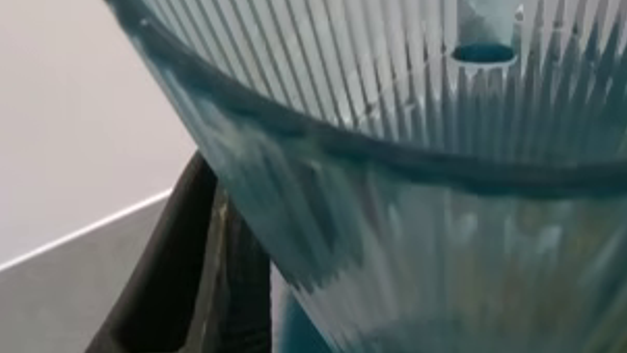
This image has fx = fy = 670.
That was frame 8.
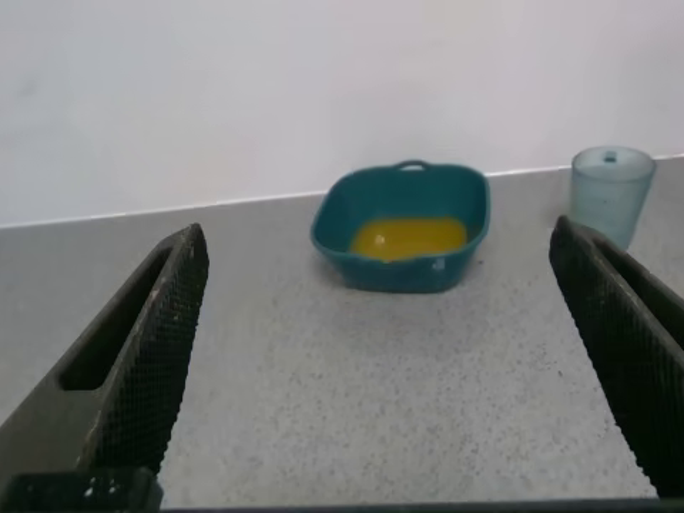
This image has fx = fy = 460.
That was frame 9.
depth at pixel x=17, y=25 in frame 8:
0.399 m.
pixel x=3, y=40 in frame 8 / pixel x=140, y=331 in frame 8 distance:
0.369 m.
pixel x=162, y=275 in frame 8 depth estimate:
0.091 m.
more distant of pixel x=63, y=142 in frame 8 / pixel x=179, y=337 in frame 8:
Pixel x=63, y=142 in frame 8.
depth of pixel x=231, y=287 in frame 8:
0.089 m.
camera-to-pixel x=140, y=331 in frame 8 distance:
0.086 m.
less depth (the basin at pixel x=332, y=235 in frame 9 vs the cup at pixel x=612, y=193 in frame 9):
The cup.
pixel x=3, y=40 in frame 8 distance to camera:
0.409 m.
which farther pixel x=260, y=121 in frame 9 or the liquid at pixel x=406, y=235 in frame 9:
Pixel x=260, y=121 in frame 9.
